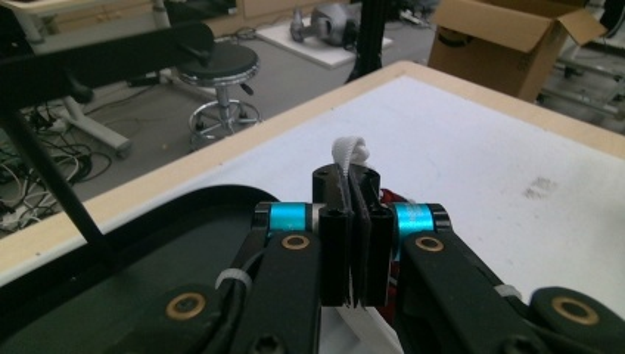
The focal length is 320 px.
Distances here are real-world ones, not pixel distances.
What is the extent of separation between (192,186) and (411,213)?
13.06 inches

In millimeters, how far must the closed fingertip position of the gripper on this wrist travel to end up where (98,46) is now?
169

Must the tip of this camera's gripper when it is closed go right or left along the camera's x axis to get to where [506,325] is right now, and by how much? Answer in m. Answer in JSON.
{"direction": "right", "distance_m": 0.021}

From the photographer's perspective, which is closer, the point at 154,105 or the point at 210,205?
the point at 210,205

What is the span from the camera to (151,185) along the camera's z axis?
1.317ft

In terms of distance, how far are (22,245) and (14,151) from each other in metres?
1.31

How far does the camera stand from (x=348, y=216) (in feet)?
0.27

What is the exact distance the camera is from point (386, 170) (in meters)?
0.40

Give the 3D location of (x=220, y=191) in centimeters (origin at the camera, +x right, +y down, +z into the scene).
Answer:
(-9.6, 1.4, 33.2)

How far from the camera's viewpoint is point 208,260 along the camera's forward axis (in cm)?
29.8

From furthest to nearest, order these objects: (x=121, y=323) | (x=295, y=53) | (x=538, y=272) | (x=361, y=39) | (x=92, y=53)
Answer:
1. (x=295, y=53)
2. (x=361, y=39)
3. (x=538, y=272)
4. (x=121, y=323)
5. (x=92, y=53)

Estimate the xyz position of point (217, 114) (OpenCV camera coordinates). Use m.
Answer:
(-0.462, -0.304, 1.549)

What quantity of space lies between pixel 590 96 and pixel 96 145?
2726 mm

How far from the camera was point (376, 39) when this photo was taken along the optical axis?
4.421ft

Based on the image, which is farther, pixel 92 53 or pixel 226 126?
pixel 226 126

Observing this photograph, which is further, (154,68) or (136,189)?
(136,189)

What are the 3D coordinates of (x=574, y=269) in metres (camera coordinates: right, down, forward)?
(0.244, 0.086, 0.296)

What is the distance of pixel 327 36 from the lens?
227.8cm

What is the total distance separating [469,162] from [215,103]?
1341 mm

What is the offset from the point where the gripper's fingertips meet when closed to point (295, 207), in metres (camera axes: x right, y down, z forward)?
(-0.014, 0.001, -0.023)

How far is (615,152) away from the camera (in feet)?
1.49

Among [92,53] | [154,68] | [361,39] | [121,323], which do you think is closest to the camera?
[92,53]

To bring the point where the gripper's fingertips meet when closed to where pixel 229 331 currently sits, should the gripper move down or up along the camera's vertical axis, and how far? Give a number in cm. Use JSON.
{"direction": "down", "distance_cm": 1.9}

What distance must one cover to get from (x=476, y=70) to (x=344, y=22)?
3.435 feet

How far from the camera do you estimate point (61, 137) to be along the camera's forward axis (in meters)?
1.55

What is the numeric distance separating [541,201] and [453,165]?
102mm

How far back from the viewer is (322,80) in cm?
206.7
